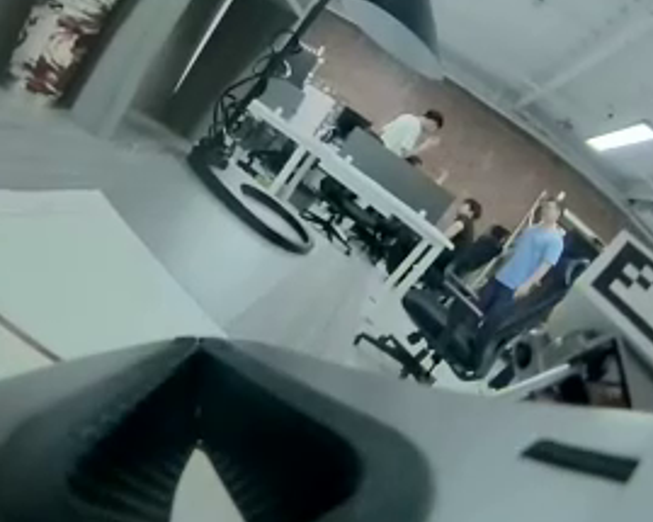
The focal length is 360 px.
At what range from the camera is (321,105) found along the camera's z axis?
8.410ft

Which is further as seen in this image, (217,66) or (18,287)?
(217,66)

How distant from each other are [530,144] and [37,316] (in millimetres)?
5901

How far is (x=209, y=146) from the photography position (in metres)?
0.457

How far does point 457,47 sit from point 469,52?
0.181 m

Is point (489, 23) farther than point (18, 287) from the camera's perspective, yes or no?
Yes

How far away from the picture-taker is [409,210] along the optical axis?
2522mm

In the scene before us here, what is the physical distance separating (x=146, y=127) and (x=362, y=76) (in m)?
5.063

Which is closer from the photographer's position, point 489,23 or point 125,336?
point 125,336

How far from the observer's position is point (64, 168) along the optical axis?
0.229 metres

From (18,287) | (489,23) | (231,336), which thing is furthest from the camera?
(489,23)

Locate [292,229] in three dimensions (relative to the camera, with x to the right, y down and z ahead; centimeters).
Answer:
(-4.7, -4.4, 53.3)

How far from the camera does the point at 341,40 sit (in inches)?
187.39

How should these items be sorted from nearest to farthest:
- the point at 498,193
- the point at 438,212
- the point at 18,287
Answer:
1. the point at 18,287
2. the point at 438,212
3. the point at 498,193

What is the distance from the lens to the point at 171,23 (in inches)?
11.07

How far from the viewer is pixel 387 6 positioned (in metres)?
0.345

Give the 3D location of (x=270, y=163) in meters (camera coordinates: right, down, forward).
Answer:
(-0.507, -0.916, 3.414)

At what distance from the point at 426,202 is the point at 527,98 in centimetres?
336.9

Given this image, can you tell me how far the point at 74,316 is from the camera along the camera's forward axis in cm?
15.1

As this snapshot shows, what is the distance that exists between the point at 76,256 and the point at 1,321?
0.071 m

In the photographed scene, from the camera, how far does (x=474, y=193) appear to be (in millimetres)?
5124

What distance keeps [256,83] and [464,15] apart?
178.69 inches

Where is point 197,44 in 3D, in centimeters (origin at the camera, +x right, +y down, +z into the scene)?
(-19.9, -35.8, 51.1)
